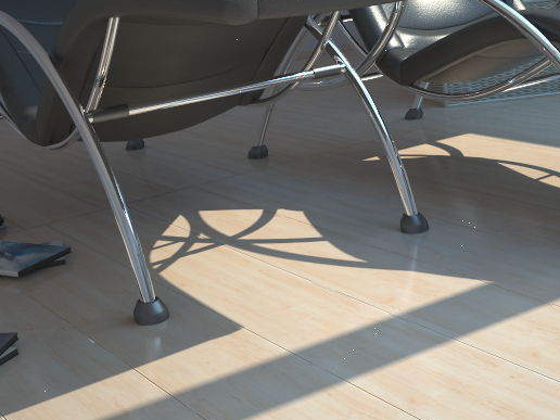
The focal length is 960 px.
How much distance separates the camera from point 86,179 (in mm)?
3504

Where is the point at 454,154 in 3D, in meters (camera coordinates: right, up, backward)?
(0.60, 0.19, -3.27)

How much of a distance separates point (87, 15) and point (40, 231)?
37.7 inches

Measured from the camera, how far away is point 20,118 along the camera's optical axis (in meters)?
2.71

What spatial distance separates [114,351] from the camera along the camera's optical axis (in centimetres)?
201

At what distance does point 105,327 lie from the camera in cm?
214

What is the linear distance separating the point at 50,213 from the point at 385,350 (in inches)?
62.1

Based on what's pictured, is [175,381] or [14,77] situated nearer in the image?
[175,381]

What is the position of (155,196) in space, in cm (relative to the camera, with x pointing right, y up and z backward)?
(-40, 4, -316)

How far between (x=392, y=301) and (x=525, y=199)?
785 mm

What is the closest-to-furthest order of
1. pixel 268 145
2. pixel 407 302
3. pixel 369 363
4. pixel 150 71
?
pixel 369 363, pixel 407 302, pixel 150 71, pixel 268 145

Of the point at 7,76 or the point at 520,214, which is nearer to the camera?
the point at 520,214

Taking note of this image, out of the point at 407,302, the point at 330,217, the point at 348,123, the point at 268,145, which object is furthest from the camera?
the point at 348,123

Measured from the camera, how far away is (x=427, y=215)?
264 cm

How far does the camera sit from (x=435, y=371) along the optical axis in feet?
5.72

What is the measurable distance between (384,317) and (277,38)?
1.01 m

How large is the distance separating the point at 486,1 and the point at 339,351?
1026 millimetres

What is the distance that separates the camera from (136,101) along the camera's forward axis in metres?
2.60

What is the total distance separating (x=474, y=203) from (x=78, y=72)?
1.13 m

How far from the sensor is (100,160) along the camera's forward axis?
7.15 feet

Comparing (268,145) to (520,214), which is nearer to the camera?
(520,214)

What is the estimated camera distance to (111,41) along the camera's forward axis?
2.14 meters

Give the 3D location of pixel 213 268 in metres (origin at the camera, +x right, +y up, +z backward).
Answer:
(-0.16, -0.14, -2.43)
